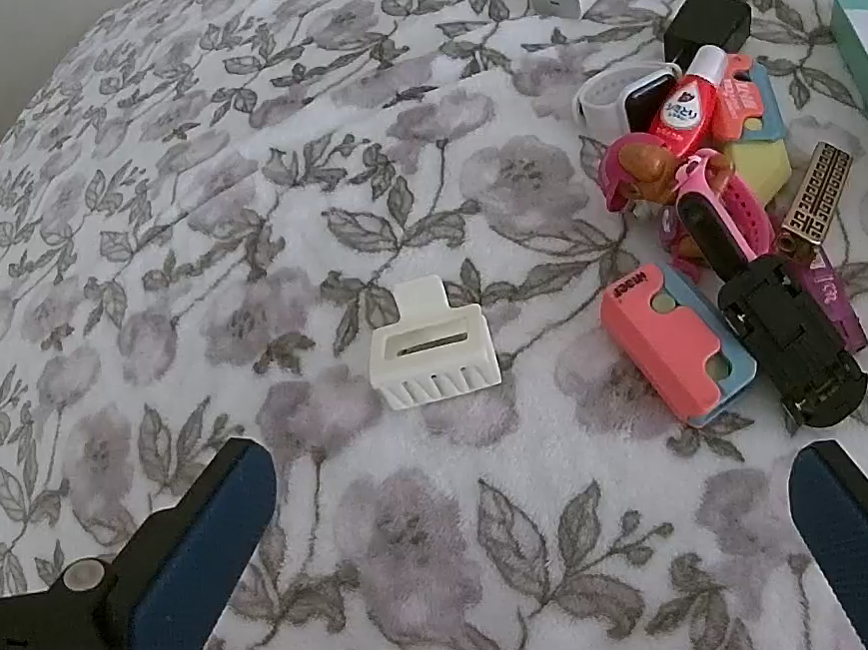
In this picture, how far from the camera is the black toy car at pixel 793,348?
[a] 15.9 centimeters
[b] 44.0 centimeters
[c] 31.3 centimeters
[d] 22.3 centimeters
[d]
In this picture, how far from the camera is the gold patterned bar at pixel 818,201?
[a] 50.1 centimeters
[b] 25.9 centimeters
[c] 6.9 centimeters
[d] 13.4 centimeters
[b]
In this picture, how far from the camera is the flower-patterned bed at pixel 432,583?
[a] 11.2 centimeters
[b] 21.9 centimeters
[b]
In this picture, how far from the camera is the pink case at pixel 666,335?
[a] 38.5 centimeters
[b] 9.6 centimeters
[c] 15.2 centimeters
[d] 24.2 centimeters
[d]
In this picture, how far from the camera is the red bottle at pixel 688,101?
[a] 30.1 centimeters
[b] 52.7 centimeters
[a]
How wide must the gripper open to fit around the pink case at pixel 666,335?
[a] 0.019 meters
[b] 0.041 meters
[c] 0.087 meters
[b]
